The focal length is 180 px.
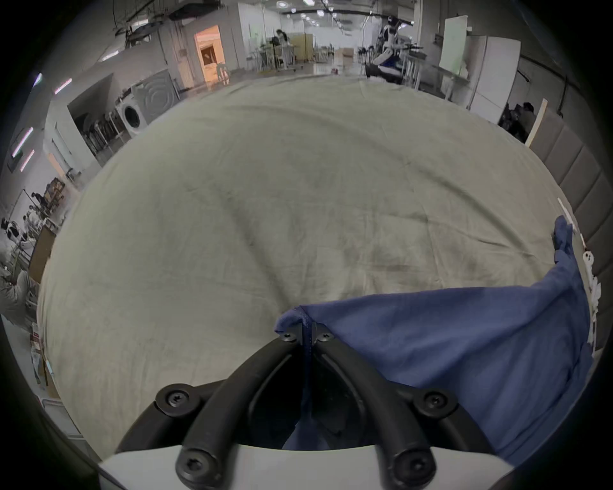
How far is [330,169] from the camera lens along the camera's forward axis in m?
0.154

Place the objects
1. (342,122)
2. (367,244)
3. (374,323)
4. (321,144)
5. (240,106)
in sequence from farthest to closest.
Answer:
1. (240,106)
2. (342,122)
3. (321,144)
4. (367,244)
5. (374,323)

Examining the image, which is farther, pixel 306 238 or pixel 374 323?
pixel 306 238

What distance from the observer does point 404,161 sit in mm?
162

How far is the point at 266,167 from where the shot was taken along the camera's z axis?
0.160 meters

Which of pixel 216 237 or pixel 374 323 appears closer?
pixel 374 323

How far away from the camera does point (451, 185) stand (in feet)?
0.475

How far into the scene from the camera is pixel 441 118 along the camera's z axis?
0.262m

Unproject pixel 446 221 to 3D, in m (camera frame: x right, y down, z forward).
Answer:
(0.116, -0.020, 0.122)

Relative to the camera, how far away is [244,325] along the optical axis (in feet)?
0.301

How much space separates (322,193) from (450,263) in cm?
11.1

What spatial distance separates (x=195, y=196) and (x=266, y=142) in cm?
10.2

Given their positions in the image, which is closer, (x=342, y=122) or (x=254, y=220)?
(x=254, y=220)

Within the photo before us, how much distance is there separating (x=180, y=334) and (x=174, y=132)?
1.329ft

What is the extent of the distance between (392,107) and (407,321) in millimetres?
376

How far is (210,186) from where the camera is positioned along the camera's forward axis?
0.153 metres

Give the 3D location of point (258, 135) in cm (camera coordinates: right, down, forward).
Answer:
(-6.1, -14.0, 19.8)

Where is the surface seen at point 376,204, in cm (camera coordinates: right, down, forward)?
(5.4, -3.2, 13.1)

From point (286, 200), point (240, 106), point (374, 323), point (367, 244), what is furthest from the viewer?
point (240, 106)

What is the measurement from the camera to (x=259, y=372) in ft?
0.186

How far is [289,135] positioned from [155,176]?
19.1 centimetres

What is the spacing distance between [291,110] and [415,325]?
0.321m

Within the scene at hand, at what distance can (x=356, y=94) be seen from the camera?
302mm
